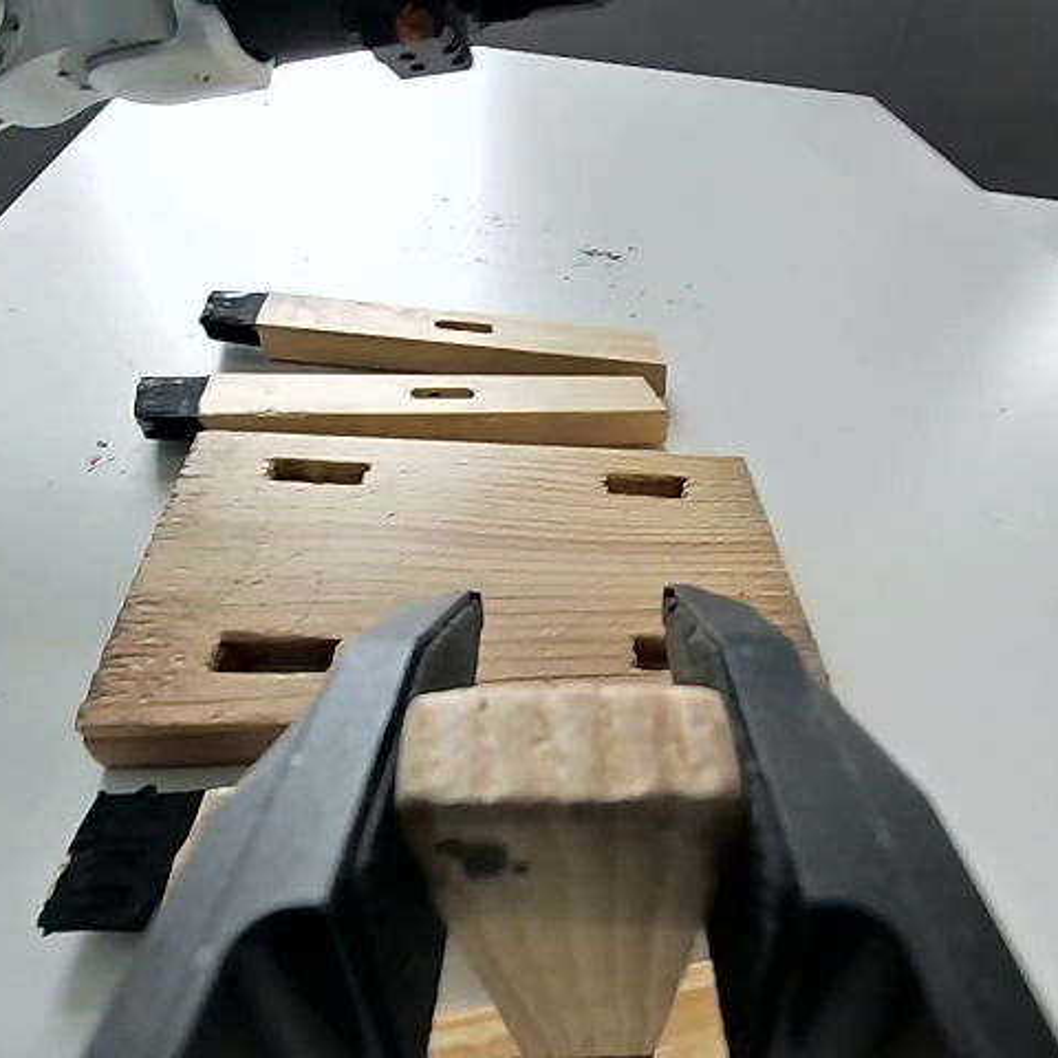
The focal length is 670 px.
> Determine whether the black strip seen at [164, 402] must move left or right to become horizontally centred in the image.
right
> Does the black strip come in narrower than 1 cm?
no
